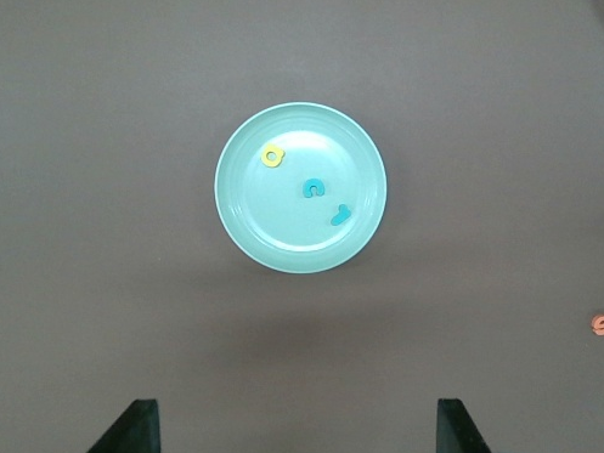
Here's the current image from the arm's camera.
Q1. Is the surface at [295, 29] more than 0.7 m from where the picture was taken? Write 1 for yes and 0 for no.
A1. 0

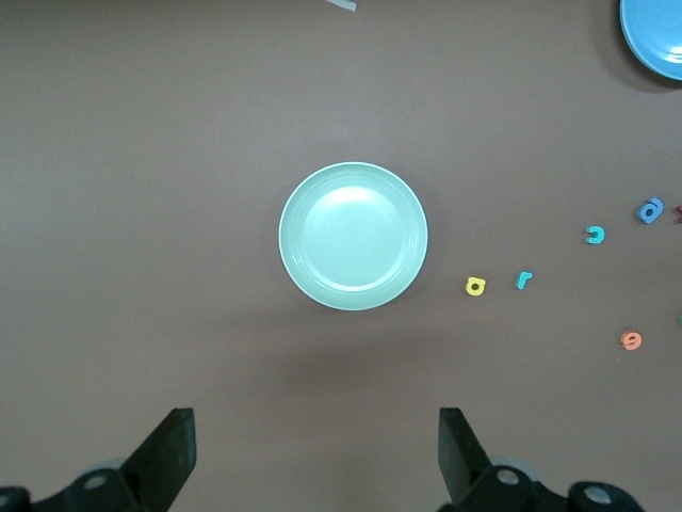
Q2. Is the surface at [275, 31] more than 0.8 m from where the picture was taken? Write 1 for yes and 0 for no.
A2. 0

